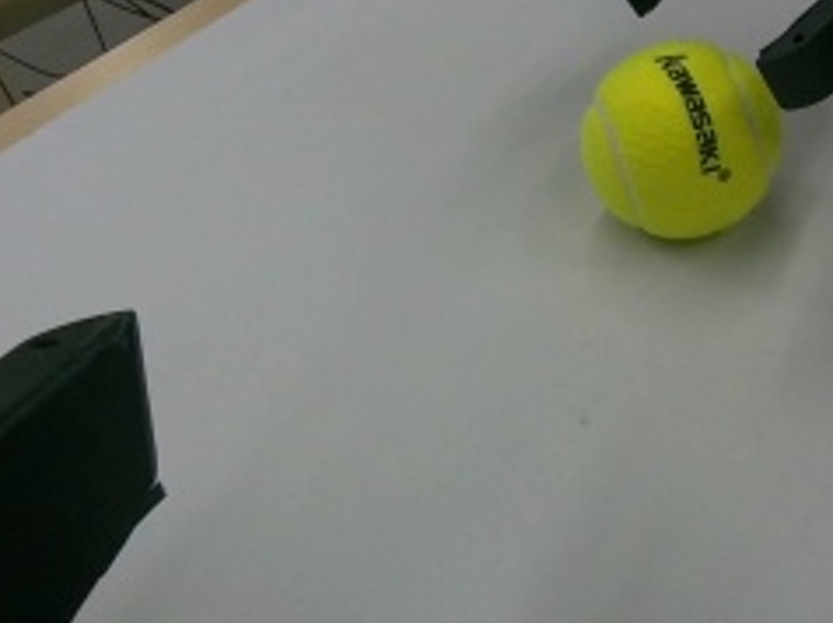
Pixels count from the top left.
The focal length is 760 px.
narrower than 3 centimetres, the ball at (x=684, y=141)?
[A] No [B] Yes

A

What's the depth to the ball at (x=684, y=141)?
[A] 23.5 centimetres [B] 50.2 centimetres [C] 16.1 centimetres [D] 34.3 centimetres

A

